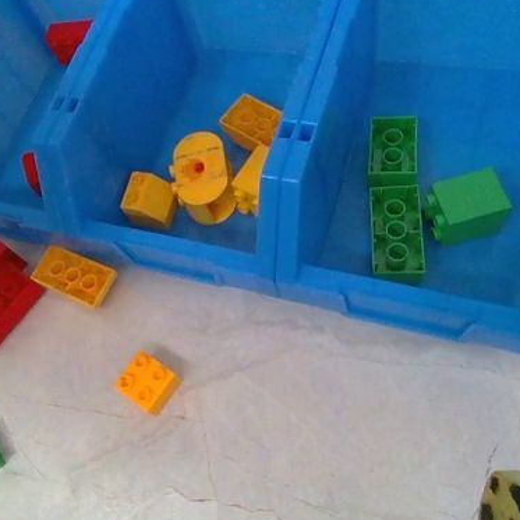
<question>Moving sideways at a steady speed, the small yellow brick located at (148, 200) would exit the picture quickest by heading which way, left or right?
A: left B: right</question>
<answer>A</answer>
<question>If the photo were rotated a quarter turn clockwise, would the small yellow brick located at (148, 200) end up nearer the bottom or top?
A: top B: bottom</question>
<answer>A</answer>
